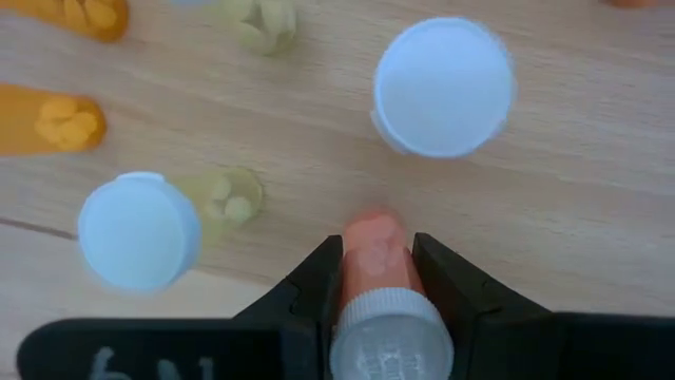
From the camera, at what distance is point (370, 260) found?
0.091 metres

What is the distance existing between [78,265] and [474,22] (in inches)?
7.87

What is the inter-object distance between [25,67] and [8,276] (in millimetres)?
97

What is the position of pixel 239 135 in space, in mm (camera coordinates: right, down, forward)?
(-42, -23, 141)

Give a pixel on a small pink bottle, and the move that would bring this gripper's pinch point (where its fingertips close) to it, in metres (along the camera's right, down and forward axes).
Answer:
(374, 253), offset (-0.001, -0.001, -0.013)

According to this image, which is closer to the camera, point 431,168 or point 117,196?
point 117,196

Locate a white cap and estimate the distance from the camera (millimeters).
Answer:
(443,87), 65 millimeters

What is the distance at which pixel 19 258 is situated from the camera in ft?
0.519

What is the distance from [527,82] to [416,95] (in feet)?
0.283

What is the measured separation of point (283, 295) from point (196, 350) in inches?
1.26

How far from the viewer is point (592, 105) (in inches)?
4.96

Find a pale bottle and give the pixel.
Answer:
[142,228]

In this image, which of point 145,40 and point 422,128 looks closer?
point 422,128

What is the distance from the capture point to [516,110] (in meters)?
0.129

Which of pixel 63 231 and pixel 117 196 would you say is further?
pixel 63 231

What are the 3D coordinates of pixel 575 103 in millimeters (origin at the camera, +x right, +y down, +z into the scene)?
(88, -33, 126)

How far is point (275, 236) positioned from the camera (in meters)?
0.145

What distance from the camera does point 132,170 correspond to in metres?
0.147

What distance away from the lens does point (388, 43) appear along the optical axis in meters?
0.131

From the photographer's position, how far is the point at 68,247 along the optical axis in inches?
6.13
